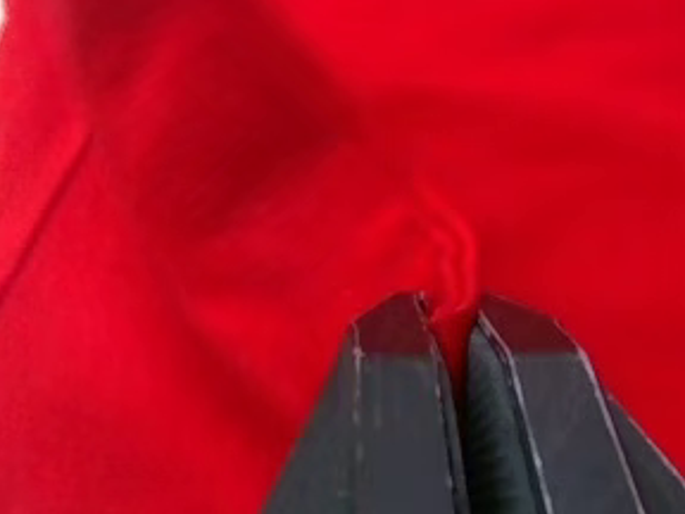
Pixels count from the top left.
point (x=260, y=284) z-depth (m): 0.111
point (x=417, y=36) depth value (m): 0.139
spatial distance point (x=410, y=377) to point (x=260, y=284) (m): 0.040
point (x=586, y=134) observed depth (m): 0.126
depth order point (x=410, y=377) vs point (x=67, y=272) - farther: point (x=67, y=272)
line length point (x=67, y=272) to point (x=417, y=36) (m): 0.061
point (x=272, y=360) / point (x=586, y=134) distance (m): 0.054
